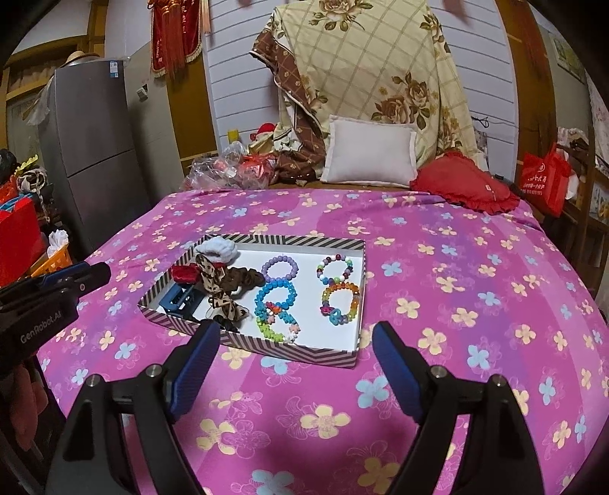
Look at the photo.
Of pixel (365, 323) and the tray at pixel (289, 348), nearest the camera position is the tray at pixel (289, 348).
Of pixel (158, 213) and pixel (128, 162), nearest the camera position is pixel (158, 213).
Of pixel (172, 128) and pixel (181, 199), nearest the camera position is pixel (181, 199).
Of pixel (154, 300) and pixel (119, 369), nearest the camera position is pixel (119, 369).
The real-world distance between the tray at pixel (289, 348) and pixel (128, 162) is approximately 156 cm.
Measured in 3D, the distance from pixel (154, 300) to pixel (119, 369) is 14 cm.
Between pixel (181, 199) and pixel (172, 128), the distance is 89 cm.
